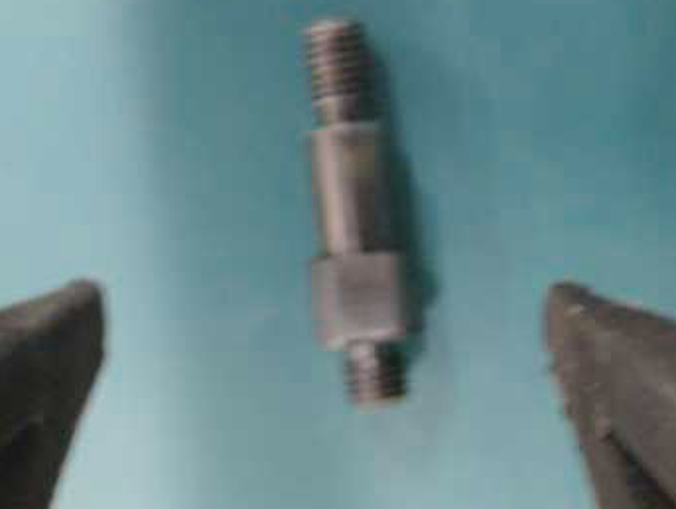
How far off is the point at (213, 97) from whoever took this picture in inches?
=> Approximately 8.6 in
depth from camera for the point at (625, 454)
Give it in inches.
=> Approximately 5.2 in
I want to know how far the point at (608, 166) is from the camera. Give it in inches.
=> Approximately 8.6 in
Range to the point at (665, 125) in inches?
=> Approximately 8.6 in
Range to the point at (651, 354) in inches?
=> Approximately 4.8 in
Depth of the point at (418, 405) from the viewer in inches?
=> Approximately 8.8 in
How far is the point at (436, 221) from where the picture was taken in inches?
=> Approximately 8.7 in
